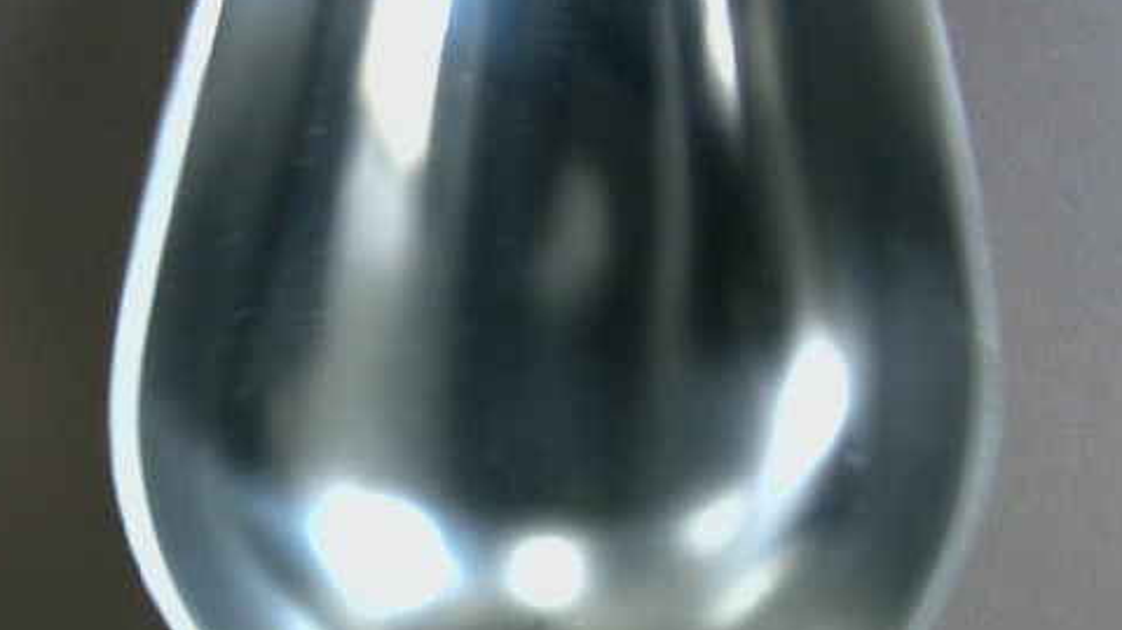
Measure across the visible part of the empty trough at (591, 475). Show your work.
Physical size: about 11.4 cm
Opposite edges: (113, 475), (989, 475)
Size in the image = 989 - 113 = 876 px
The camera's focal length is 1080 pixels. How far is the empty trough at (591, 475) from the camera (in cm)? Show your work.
Depth = focal length * physical size / size in the image = 1080 * 11.4 / 876 = 14.1 cm
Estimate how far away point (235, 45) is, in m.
0.137
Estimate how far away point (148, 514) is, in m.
0.131
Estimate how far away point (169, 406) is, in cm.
13.4
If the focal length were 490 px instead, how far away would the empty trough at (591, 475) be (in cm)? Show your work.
Depth = focal length * physical size / size in the image = 490 * 11.4 / 876 = 6.4 cm
